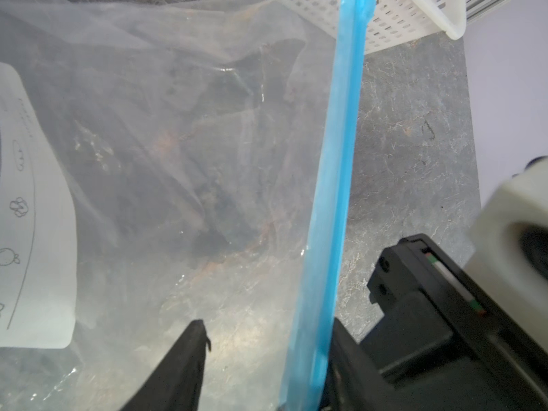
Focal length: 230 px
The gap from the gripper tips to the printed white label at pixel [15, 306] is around 15 centimeters.
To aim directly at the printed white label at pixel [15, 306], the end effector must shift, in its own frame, down.
